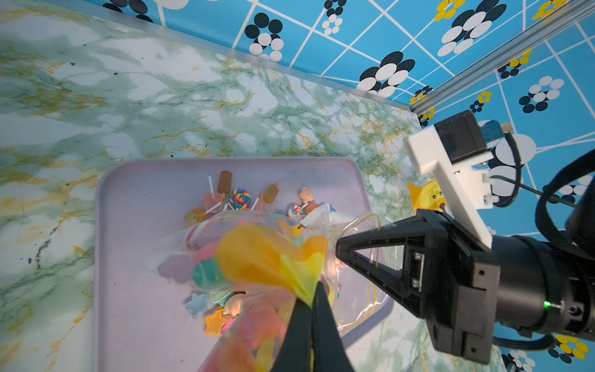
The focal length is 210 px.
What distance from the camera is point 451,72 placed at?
61.0 cm

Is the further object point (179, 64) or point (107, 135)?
point (179, 64)

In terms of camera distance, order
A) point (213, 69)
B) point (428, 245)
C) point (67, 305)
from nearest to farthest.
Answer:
1. point (428, 245)
2. point (67, 305)
3. point (213, 69)

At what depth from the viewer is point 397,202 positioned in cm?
49.3

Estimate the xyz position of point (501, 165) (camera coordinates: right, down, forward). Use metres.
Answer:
(0.537, -0.024, 0.577)

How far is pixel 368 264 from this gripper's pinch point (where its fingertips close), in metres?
0.11

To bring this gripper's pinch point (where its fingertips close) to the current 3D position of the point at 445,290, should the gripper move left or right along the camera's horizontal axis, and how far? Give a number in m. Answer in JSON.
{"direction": "right", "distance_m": 0.094}

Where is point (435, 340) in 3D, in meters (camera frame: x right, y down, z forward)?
(0.082, 0.100, 0.134)

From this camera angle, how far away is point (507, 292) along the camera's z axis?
134 mm

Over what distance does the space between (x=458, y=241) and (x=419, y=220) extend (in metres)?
0.03

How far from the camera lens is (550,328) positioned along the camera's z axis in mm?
129

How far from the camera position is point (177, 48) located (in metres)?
0.30

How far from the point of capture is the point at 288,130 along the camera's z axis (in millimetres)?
372

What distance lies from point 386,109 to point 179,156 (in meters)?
0.54

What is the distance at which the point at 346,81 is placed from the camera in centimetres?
54.7

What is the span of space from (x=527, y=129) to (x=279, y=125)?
637mm

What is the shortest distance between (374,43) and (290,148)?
0.30 metres

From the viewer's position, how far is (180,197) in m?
0.24

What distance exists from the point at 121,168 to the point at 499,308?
1.129 ft

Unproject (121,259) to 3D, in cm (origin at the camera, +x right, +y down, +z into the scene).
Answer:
(-18.1, 7.7, 20.2)

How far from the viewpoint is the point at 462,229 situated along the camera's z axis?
15.4cm

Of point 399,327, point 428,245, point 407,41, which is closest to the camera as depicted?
point 428,245

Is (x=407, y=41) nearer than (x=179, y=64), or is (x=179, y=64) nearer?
(x=179, y=64)

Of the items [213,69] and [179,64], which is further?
[213,69]

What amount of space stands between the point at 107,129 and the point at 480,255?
0.35 metres

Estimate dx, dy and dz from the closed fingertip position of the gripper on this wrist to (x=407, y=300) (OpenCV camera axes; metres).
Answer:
(0.079, 0.043, 0.071)

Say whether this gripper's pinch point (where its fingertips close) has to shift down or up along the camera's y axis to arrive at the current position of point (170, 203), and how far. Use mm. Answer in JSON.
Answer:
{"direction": "up", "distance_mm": 20}
